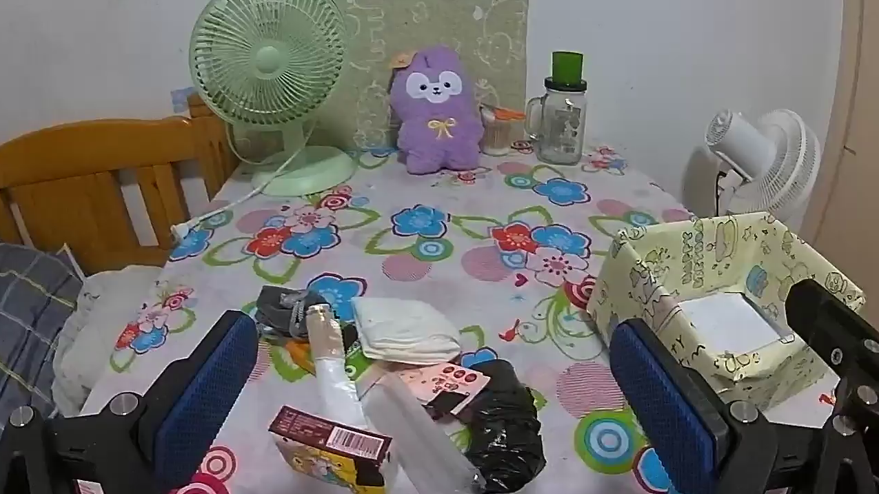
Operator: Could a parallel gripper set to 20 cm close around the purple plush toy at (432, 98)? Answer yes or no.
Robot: Yes
